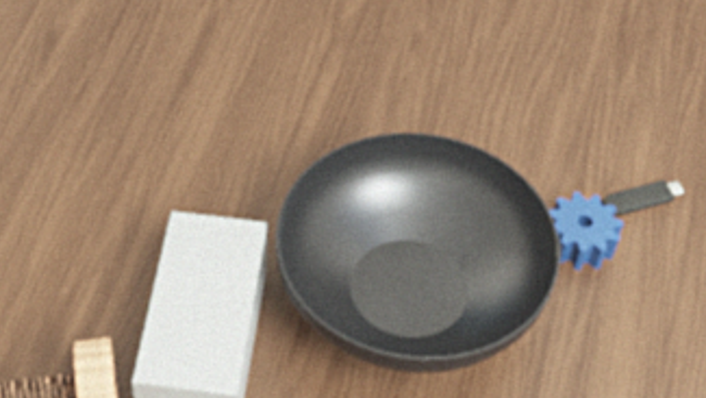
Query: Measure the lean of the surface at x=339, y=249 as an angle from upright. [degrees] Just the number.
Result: 65
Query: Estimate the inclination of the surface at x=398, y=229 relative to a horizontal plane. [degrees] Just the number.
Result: 23
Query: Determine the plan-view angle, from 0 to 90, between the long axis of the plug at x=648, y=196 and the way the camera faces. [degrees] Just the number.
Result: 65
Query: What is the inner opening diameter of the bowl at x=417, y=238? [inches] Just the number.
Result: 5.3
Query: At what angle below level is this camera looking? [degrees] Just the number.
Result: 51
